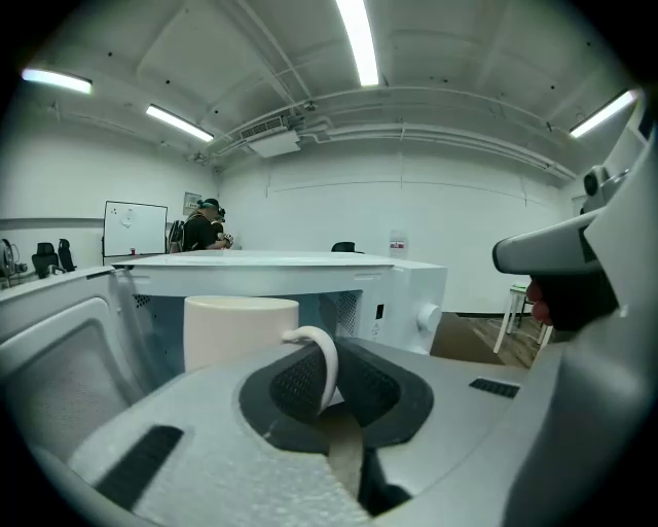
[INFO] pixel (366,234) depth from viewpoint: 2419 millimetres.
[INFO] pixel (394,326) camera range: 201 millimetres.
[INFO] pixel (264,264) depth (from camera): 150 millimetres.
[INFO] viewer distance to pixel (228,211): 3261 millimetres.
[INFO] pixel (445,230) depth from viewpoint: 2053 millimetres.
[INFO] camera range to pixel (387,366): 71 millimetres.
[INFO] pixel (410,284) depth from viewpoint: 185 millimetres.
